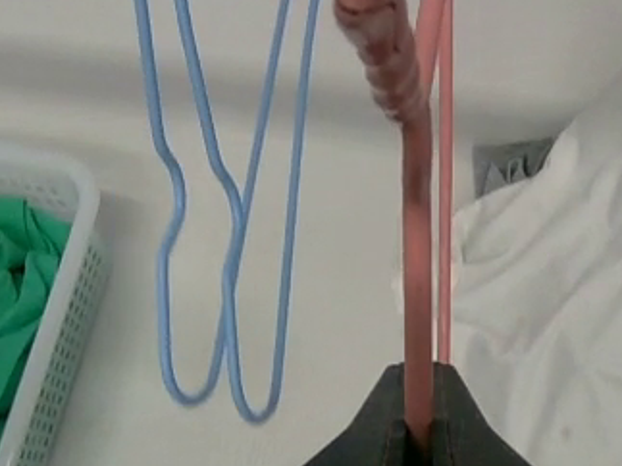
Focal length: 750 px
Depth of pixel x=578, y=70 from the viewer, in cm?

61.1 centimeters

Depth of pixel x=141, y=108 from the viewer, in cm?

68.5 centimeters

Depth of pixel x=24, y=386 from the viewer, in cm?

49.1 centimeters

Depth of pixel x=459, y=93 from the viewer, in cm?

62.5 centimeters

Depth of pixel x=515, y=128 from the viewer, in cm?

60.2 centimeters

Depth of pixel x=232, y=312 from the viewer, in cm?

58.6 centimeters

